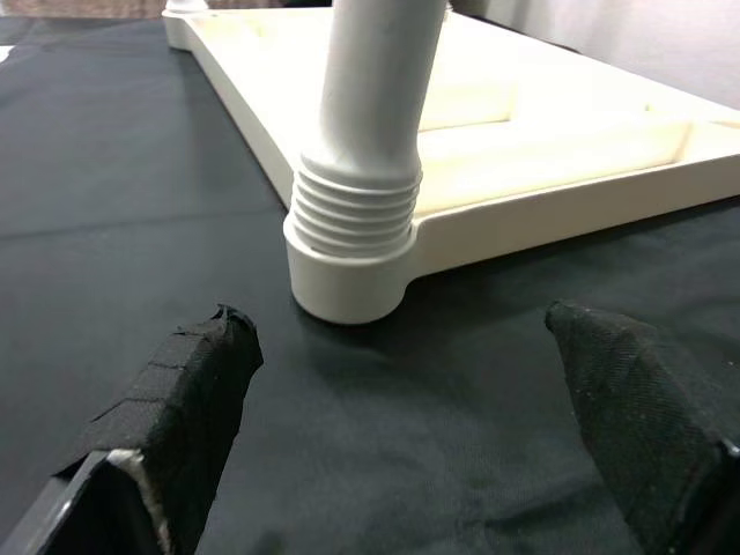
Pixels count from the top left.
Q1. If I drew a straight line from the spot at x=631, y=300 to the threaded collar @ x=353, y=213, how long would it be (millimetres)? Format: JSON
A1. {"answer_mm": 156}

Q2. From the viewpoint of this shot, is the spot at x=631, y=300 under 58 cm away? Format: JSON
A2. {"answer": true}

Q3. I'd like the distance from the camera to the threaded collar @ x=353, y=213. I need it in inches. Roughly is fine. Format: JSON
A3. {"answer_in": 6}

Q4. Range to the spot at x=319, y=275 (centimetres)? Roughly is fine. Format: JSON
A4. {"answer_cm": 18}

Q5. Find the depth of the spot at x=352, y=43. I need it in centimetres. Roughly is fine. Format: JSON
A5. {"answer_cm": 14}

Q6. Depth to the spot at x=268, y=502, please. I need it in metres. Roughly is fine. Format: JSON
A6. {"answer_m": 0.14}

